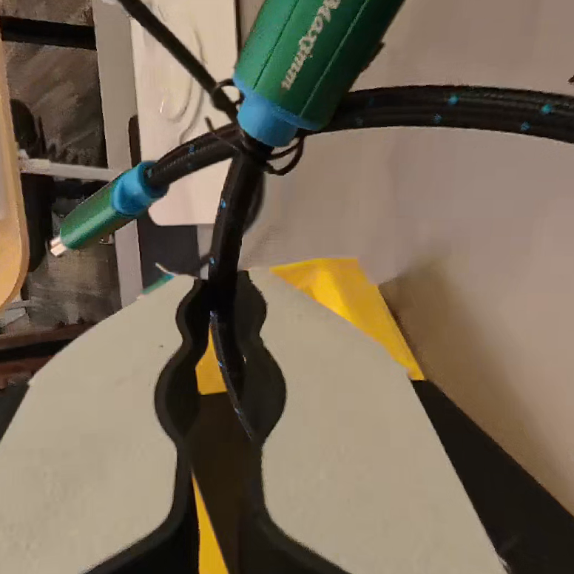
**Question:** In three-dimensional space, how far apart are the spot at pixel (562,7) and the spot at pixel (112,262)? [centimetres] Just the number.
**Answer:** 250.7

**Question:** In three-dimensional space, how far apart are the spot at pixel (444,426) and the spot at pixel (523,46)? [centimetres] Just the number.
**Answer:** 22.2

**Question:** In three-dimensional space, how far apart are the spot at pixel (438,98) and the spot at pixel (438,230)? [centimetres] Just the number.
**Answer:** 20.2

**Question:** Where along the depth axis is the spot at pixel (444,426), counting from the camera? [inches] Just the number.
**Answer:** 3.4

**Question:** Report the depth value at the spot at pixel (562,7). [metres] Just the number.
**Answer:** 0.249

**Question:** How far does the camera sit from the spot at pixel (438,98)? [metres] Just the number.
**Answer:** 0.106

